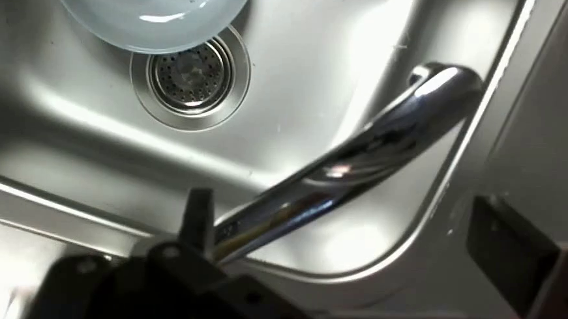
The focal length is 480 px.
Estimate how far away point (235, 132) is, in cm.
50.2
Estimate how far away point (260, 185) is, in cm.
51.4
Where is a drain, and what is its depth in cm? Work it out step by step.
Pixel: (190, 83)
Endpoints: (140, 99), (249, 68)
Span in pixels = sqrt((249 - 140)^2 + (99 - 68)^2) = 113 px
Actual span: about 11.5 cm
Depth = focal length * actual span / span in pixels = 480 * 11.5 / 113 = 48.8 cm
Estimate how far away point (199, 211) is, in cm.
14.0
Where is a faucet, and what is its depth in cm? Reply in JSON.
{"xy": [300, 204], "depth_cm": 18.5}
